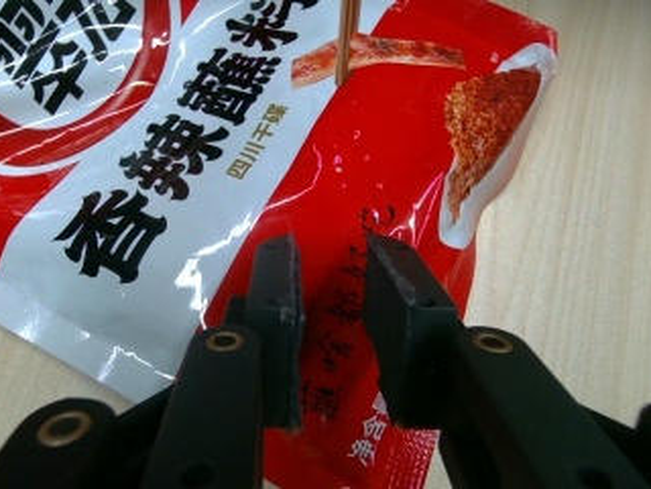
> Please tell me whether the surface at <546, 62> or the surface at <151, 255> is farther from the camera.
surface at <546, 62>
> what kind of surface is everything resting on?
a light wood-look surface
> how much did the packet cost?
can't tell, no price is visible
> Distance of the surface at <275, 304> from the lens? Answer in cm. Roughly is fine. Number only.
7
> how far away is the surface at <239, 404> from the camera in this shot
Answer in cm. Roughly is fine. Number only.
5
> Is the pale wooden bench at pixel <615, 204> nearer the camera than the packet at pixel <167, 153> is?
Nope
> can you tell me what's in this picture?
a black two-fingered gripper is reaching over a shiny red and white food packet with chinese writing on it, lying on a pale wood surface.
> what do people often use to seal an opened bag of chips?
a clip or a clothes peg
